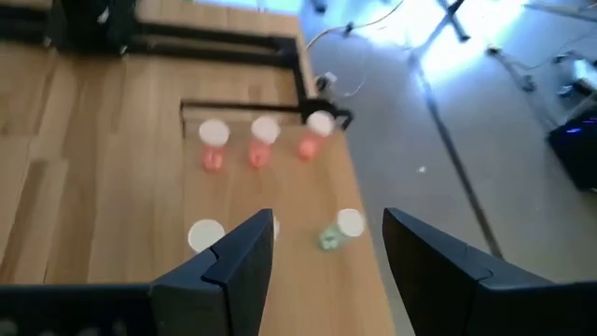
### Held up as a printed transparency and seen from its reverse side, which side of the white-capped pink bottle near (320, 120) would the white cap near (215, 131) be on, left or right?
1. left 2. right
2. right

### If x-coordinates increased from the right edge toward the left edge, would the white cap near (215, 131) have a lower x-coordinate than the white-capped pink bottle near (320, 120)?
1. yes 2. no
2. no

